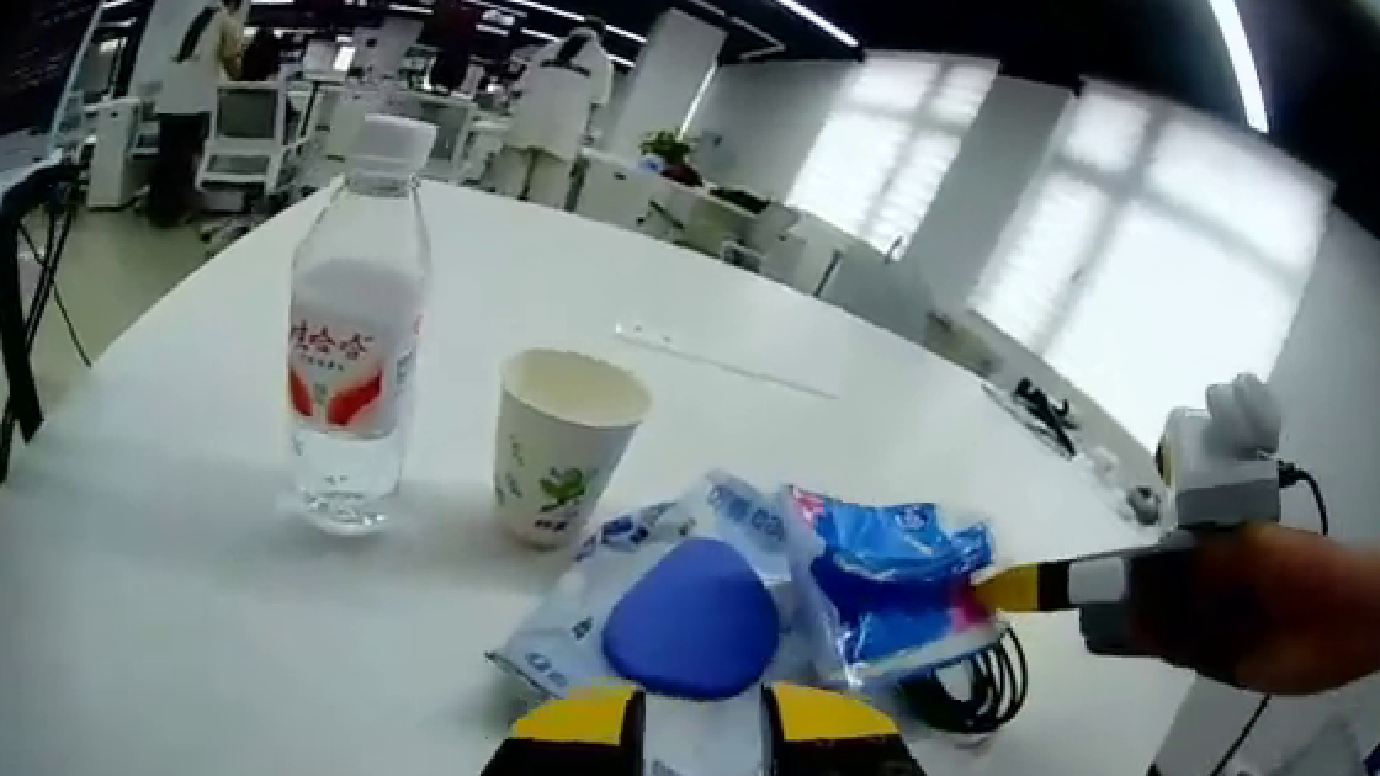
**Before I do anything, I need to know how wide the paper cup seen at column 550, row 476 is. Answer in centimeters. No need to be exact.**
6

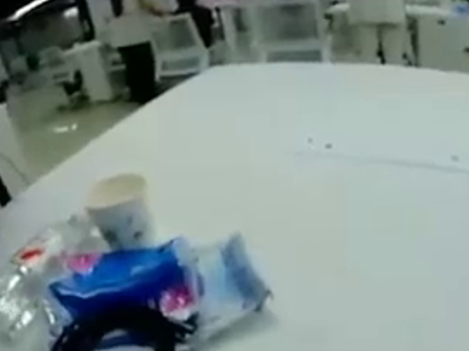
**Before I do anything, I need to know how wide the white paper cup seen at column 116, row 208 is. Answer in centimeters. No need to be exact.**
6

